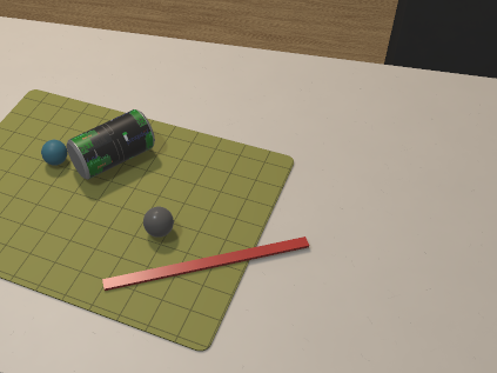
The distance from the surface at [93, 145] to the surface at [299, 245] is 33 cm.
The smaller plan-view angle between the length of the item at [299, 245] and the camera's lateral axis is 16°.
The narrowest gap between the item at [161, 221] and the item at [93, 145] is 11 cm.
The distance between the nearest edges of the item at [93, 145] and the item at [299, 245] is 18 cm.
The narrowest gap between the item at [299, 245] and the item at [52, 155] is 23 cm.
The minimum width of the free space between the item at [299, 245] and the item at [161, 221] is 5 cm.
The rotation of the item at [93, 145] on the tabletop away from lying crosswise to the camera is 38°.
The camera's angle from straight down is 43°.
